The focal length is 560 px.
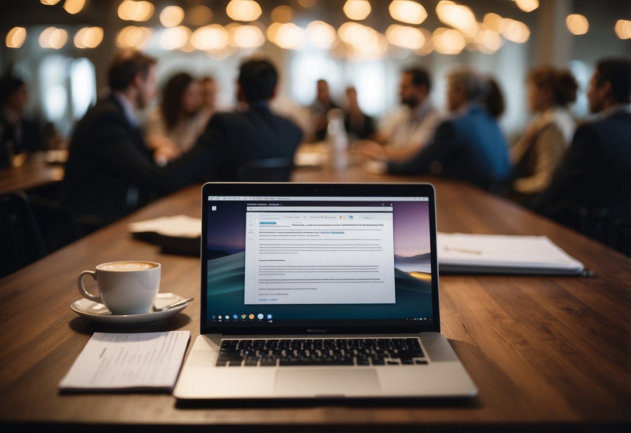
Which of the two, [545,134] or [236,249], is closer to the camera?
[236,249]

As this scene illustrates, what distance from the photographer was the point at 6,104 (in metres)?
5.24

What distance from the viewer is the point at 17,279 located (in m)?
1.19

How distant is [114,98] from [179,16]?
16.7 feet

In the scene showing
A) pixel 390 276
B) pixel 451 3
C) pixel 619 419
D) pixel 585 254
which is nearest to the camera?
pixel 619 419

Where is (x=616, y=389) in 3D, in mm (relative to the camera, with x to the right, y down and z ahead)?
(381, 219, 713)

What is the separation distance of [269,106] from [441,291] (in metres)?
1.85

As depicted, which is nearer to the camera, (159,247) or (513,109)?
(159,247)

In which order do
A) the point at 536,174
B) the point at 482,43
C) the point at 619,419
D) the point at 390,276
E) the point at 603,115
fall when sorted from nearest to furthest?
the point at 619,419
the point at 390,276
the point at 603,115
the point at 536,174
the point at 482,43

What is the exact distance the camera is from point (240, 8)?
6465 mm

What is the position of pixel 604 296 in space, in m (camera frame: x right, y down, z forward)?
(0.57, 0.16, 1.11)

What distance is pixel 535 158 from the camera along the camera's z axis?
4.09 m

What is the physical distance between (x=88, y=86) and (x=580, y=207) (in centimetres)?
929

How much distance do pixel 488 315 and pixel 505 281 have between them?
0.24 m

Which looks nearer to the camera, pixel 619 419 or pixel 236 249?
pixel 619 419

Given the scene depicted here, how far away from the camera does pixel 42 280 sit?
119 centimetres

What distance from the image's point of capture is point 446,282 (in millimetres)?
1221

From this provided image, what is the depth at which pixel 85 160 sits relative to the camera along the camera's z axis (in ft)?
8.64

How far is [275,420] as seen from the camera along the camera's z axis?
2.12 feet

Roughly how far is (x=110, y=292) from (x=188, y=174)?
162 centimetres

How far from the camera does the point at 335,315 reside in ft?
2.90

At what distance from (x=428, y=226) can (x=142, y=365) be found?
49 centimetres

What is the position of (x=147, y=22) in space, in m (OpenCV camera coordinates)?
(-2.95, -3.41, 9.87)
